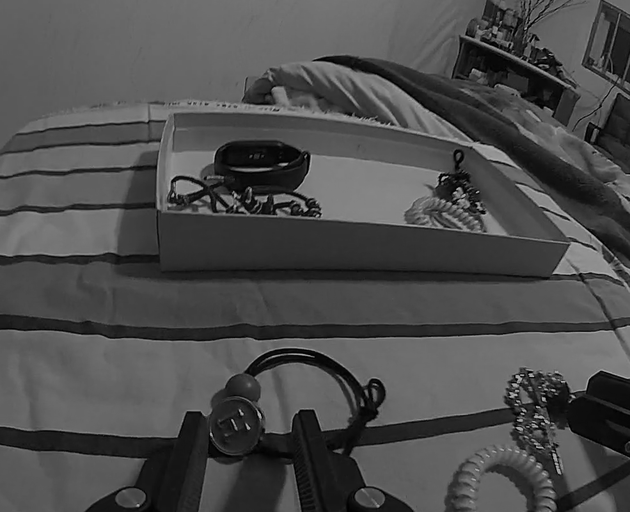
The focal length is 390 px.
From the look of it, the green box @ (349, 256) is 8.0 inches from the camera.
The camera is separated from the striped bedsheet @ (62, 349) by 5.2 inches.
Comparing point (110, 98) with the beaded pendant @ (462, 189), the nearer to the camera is the beaded pendant @ (462, 189).
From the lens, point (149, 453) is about 4.4 inches away.
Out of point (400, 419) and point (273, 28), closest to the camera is point (400, 419).
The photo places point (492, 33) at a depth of 80.2 inches.
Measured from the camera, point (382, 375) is 6.4 inches away.
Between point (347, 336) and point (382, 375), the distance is 0.9 inches.
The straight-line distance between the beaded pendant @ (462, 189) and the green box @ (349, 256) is 5.9 inches.
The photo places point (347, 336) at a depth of 6.9 inches.
